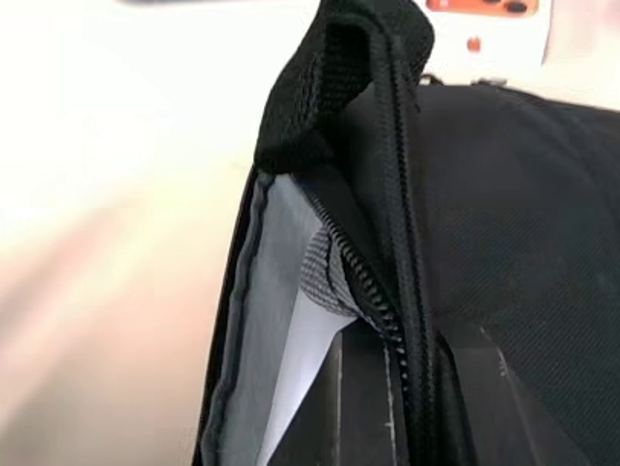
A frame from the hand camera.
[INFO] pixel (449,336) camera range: 0.07 m
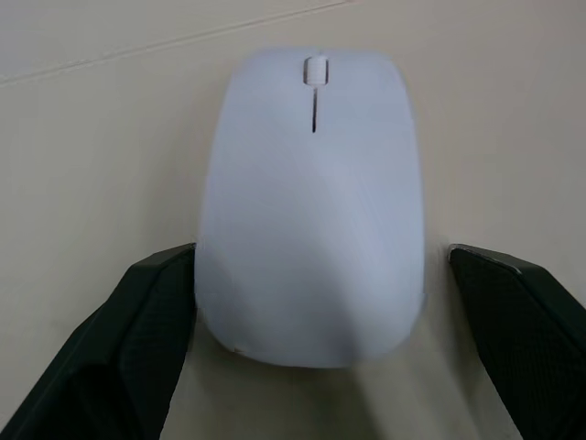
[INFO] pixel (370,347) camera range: 0.07 m
